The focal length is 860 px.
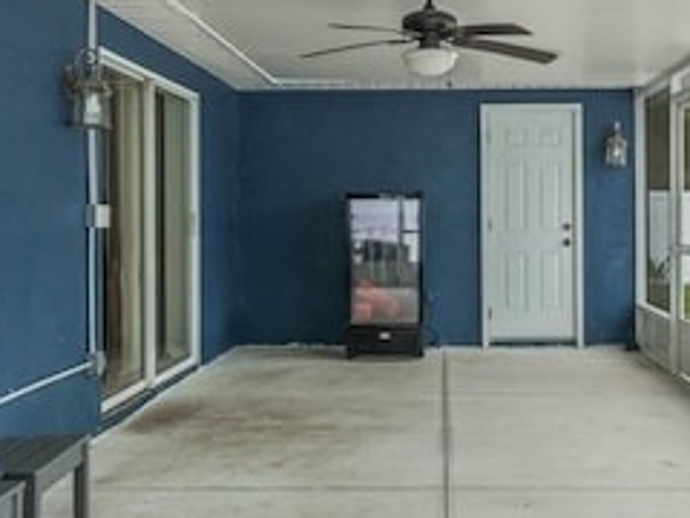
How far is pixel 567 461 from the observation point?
13.9 feet

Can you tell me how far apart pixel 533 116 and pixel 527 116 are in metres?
0.05

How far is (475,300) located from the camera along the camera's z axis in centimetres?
789

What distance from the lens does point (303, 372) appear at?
6.91 m

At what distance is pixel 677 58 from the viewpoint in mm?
6216

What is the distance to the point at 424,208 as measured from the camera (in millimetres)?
7608

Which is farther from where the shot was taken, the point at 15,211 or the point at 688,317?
the point at 688,317

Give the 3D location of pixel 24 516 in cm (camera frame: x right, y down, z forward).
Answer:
(-95, 77, 273)

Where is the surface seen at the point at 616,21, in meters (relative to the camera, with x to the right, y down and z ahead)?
(1.69, -1.47, 5.12)

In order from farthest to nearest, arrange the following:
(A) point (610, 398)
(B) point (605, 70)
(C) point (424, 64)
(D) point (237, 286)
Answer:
(D) point (237, 286)
(B) point (605, 70)
(A) point (610, 398)
(C) point (424, 64)

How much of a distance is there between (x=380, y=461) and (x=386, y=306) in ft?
10.5

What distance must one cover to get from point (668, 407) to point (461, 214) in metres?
2.99

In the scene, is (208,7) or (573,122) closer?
(208,7)

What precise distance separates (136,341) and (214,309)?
57.4 inches

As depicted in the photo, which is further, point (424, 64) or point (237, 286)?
point (237, 286)

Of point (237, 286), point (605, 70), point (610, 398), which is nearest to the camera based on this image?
point (610, 398)

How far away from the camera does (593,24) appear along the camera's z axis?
17.1 ft

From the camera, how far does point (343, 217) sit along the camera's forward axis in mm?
7963

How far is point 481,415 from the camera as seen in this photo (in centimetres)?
527

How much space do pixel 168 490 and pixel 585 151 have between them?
204 inches

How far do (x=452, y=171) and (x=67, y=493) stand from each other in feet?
15.7

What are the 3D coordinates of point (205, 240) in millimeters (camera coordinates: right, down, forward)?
(-1102, -164, 7102)

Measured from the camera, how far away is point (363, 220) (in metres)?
7.45
